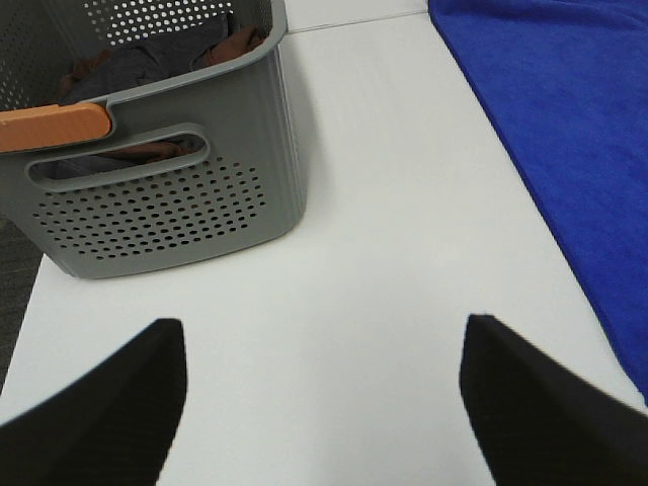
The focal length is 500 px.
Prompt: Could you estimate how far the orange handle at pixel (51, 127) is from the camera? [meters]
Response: 0.301 meters.

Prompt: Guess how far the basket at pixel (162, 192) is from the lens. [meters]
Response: 0.376 meters.

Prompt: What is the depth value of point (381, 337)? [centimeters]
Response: 39.2 centimeters.

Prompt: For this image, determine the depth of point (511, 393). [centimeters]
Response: 9.5 centimeters.

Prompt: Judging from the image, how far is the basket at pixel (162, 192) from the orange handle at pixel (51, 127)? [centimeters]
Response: 9.3 centimeters.

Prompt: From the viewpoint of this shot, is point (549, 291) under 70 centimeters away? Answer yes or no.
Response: Yes.

